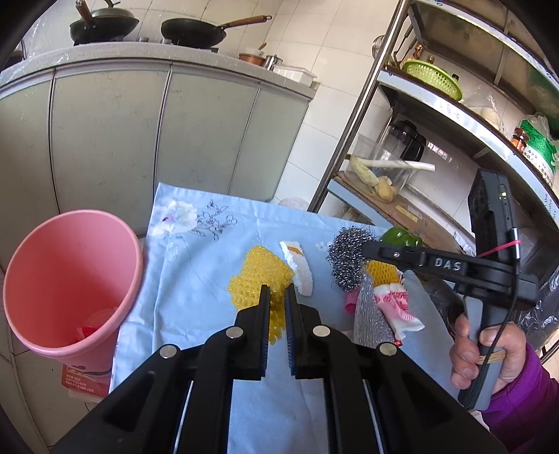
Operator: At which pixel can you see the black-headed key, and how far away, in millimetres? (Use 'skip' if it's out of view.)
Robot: skip
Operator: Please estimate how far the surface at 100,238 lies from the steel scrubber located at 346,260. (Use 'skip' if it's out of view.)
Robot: 350 millimeters.
